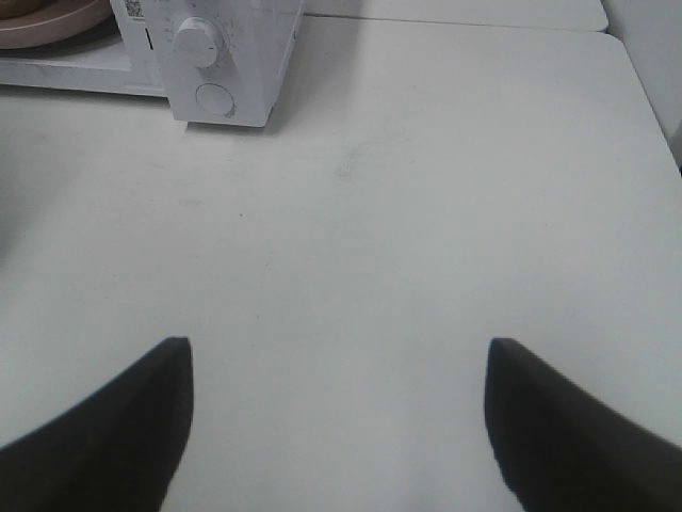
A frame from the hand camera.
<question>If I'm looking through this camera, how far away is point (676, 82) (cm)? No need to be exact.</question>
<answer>approximately 54 centimeters</answer>
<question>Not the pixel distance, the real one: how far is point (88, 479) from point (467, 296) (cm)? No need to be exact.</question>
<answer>approximately 37 centimeters</answer>
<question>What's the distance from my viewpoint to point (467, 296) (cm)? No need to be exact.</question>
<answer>approximately 41 centimeters</answer>
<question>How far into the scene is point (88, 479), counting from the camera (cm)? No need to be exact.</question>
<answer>approximately 7 centimeters</answer>
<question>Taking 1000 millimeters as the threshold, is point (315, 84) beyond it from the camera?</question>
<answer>no</answer>
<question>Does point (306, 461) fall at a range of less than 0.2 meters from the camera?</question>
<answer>no</answer>
